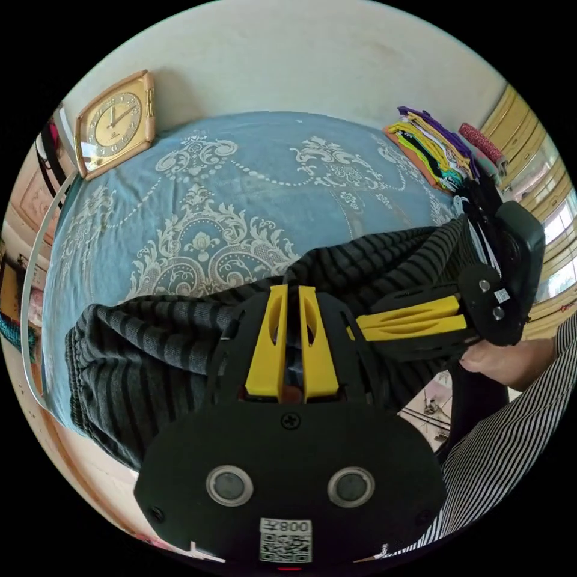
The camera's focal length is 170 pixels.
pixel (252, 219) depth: 30.3 centimeters
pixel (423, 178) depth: 50.5 centimeters
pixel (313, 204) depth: 33.7 centimeters
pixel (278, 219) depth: 31.2 centimeters
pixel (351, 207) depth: 35.3 centimeters
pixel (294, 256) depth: 29.5 centimeters
